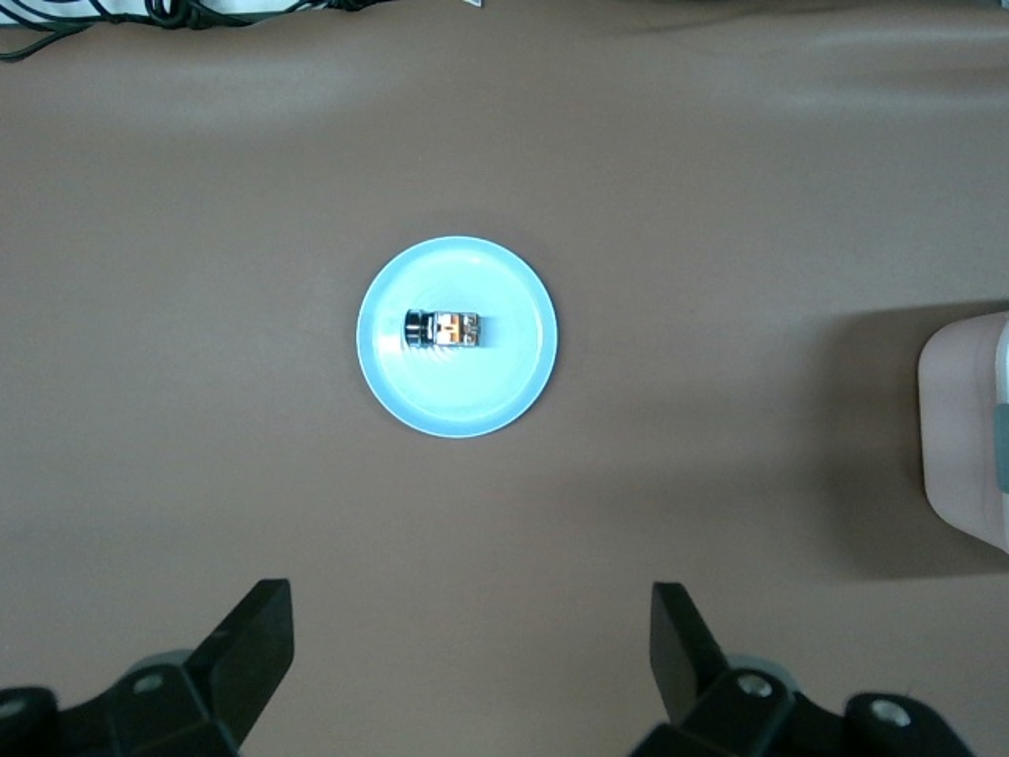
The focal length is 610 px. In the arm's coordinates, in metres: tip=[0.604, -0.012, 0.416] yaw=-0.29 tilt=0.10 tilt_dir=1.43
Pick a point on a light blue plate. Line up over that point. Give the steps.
Light blue plate: pixel (457, 393)
Where the gripper would land: (507, 454)
Offset right in the image ≈ -0.045 m
Offset up in the image ≈ 0.060 m
Image right, in the arm's axes = (cos(yaw), sin(yaw)) = (cos(-0.29), sin(-0.29)) = (0.958, -0.286)
Image up, in the arm's axes = (-sin(yaw), cos(yaw)) = (0.286, 0.958)
Move = offset right × image right + offset up × image up = -0.045 × (0.958, -0.286) + 0.060 × (0.286, 0.958) = (-0.026, 0.070) m
Goal = tip + move = (0.604, -0.012) + (-0.026, 0.070) = (0.578, 0.058) m
Length of the move = √((-0.026)² + 0.070²) = 0.075 m
Lined up before moving (within 0.02 m)? 0.075 ≥ 0.02, so no
